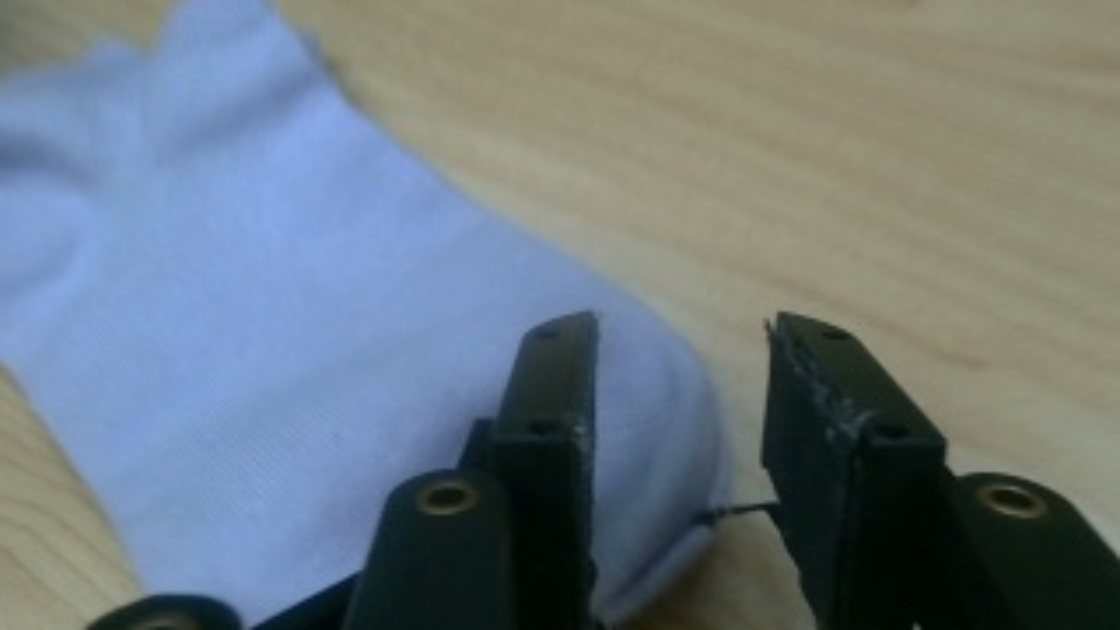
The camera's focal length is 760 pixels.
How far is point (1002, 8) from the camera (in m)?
0.19
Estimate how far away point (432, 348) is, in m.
0.13
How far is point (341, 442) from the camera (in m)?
0.11
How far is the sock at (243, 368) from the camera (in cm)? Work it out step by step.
Real size ≈ 8.8 cm
Endpoints: (112, 527), (418, 158)
Size in pixels = √((418 − 112)² + (527 − 158)²) = 479 px
Distance = focal length × real size ÷ size in pixels = 760 × 8.8 ÷ 479 = 14.0 cm
